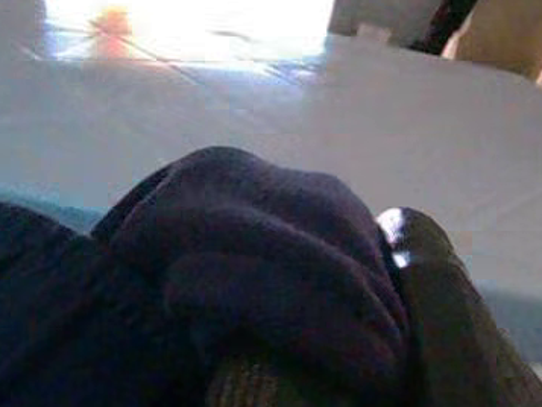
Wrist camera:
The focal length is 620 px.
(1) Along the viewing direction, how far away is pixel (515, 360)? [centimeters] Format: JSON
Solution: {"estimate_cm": 6.4}
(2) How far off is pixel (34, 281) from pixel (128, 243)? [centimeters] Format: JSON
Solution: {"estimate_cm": 1.0}
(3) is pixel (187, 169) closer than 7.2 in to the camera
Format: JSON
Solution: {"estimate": true}
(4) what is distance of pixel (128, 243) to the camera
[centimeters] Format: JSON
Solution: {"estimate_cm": 6.7}
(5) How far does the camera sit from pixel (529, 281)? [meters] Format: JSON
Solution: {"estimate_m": 0.308}
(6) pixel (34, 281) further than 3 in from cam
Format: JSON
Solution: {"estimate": false}
